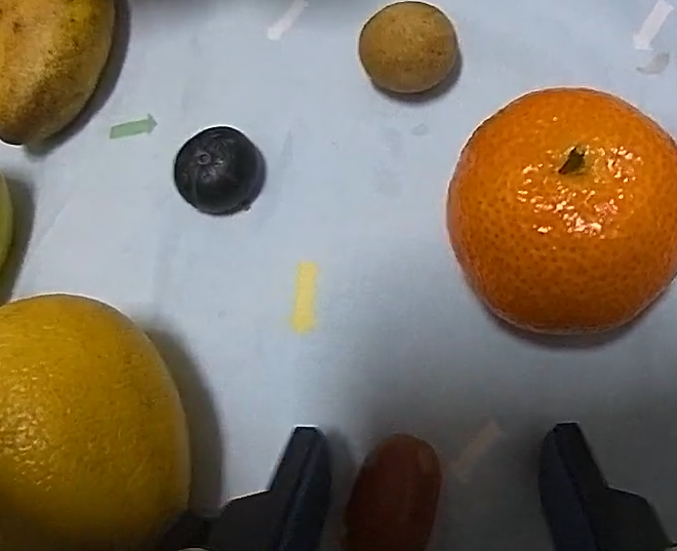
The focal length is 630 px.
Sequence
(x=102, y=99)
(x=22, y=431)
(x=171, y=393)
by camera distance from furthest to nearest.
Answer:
(x=102, y=99) > (x=171, y=393) > (x=22, y=431)

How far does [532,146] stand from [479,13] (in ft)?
0.21

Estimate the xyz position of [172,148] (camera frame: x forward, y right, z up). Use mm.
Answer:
(159, -44, 33)

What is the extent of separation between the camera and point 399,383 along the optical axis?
0.424 ft

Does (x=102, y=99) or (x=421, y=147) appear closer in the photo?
(x=421, y=147)

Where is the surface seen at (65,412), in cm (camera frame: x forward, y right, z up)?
(9.9, -4.7, -2.3)

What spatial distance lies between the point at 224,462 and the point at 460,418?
52 millimetres

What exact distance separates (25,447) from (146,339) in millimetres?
35

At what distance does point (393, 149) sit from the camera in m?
0.14

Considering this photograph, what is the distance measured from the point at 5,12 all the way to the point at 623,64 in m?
0.17

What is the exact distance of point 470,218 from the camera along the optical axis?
10.9 cm

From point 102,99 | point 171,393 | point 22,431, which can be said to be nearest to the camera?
point 22,431

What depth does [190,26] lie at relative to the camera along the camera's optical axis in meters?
0.17

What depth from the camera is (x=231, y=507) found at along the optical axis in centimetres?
9.7

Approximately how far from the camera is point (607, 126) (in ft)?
0.32

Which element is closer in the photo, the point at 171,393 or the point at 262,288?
the point at 171,393

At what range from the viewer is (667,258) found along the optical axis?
0.319ft

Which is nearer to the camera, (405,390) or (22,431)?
(22,431)

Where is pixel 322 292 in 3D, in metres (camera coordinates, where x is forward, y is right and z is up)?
(0.139, -0.003, -0.004)

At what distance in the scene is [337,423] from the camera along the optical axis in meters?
0.13

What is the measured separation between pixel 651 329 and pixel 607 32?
0.07 metres

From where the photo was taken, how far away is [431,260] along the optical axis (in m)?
0.13

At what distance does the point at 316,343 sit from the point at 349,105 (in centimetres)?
5.7
